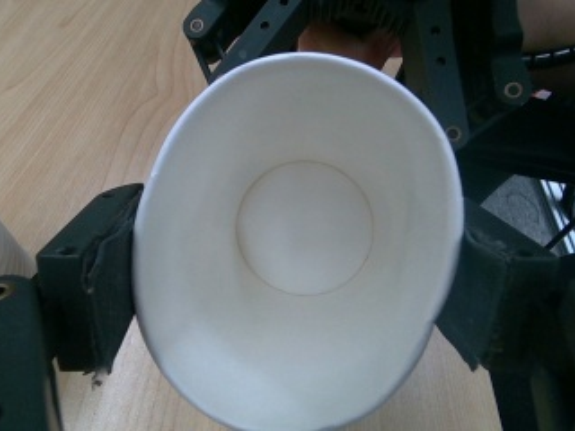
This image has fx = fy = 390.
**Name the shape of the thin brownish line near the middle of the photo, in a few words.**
a circle

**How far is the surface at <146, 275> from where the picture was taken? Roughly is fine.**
It's about 83 mm away.

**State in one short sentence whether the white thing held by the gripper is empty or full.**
It is empty.

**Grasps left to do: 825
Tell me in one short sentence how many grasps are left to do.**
There are 825 grasps left to do.

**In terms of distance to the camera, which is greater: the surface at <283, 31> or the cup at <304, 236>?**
The more distant is the surface at <283, 31>.

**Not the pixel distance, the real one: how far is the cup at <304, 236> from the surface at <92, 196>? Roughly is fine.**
It's about 177 mm.

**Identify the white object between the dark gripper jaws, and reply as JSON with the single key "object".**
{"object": "cup"}

